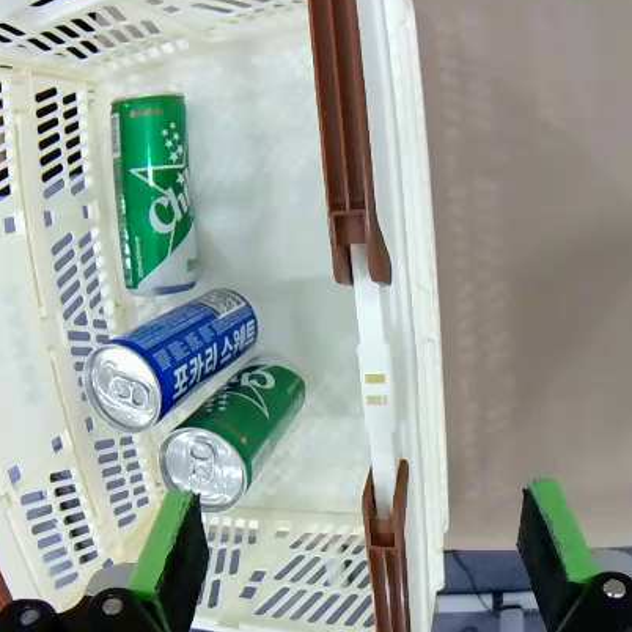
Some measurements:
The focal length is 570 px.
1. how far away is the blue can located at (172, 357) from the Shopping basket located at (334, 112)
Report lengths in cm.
around 18.6 centimeters
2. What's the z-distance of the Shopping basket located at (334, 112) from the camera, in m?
around 0.154 meters
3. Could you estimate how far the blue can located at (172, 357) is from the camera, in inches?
around 11.7 inches
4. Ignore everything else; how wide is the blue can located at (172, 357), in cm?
around 4.9 centimeters
